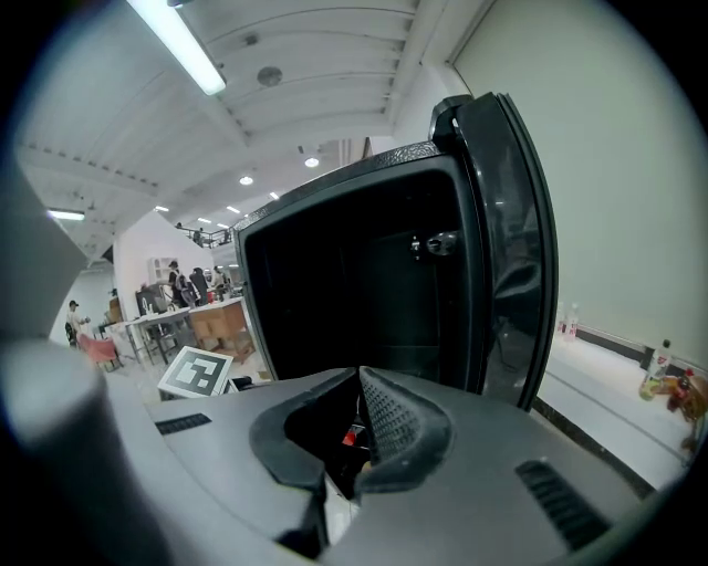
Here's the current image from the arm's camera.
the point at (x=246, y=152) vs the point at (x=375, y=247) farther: point at (x=246, y=152)
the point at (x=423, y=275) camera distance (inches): 18.2
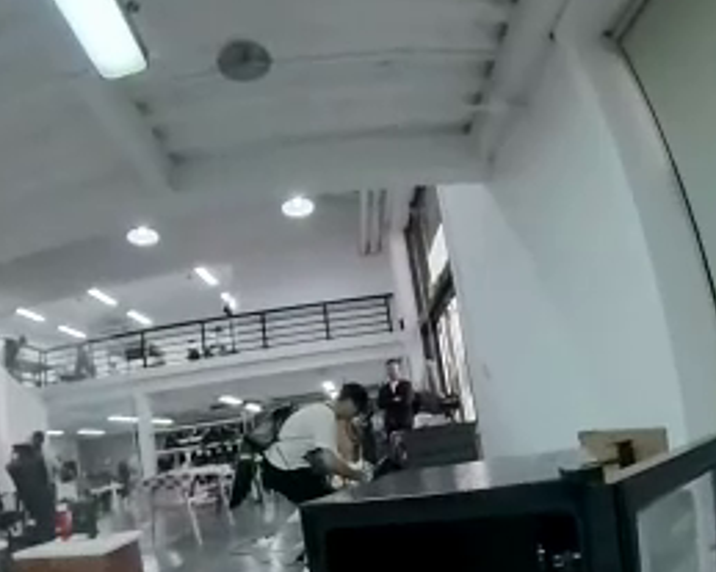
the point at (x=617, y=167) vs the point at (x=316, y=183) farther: point at (x=316, y=183)
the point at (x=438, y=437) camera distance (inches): 97.4
